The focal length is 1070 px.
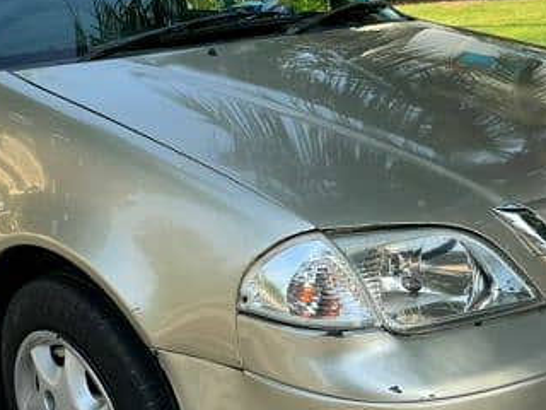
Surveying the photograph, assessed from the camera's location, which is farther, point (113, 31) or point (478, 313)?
point (113, 31)

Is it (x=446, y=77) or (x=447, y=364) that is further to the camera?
(x=446, y=77)

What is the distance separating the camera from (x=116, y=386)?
2.41 metres

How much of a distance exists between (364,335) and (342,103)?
754 millimetres

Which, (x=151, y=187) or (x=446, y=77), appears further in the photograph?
(x=446, y=77)

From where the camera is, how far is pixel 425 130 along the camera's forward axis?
2550 millimetres

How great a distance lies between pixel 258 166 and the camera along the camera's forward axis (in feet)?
7.61

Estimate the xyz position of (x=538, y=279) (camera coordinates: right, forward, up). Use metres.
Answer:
(0.55, 2.26, -0.15)

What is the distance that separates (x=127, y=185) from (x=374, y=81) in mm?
807

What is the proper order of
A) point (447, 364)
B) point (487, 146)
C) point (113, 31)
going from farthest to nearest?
point (113, 31) > point (487, 146) > point (447, 364)

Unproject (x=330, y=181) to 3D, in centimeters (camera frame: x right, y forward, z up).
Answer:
(12, 228, 5)

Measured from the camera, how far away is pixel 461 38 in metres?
3.51

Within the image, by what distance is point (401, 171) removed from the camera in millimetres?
2346

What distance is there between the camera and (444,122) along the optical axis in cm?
261

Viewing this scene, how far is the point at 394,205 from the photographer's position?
7.33 feet

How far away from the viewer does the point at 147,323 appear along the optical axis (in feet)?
7.52

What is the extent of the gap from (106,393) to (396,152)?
0.86m

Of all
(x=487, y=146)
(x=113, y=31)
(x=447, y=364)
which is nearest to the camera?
(x=447, y=364)

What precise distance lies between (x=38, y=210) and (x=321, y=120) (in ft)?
2.34

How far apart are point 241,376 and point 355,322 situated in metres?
0.26

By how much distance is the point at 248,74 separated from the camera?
284cm

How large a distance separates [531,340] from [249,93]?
94cm

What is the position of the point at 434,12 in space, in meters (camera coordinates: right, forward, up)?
(3.25, 22.03, 3.89)
